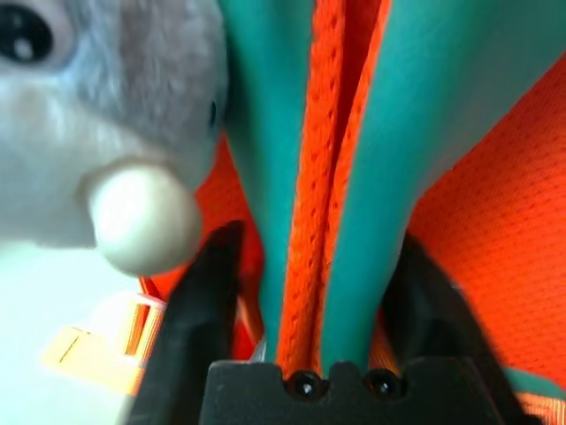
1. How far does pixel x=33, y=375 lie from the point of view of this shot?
22.3 cm.
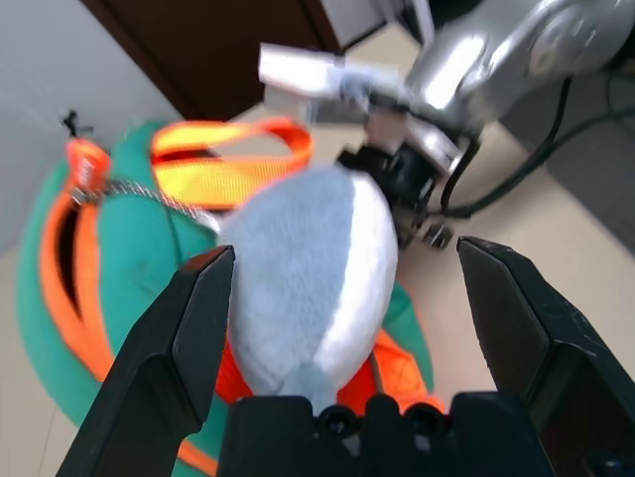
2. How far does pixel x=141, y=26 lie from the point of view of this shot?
165.9 cm.
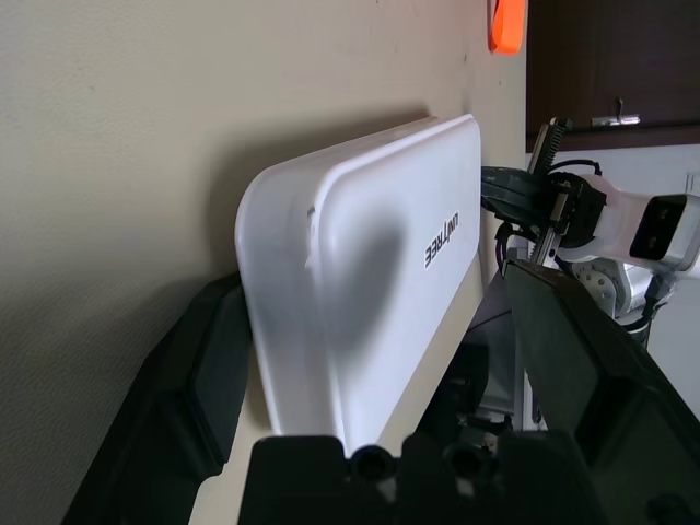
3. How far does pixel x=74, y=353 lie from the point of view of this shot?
8.4 cm.
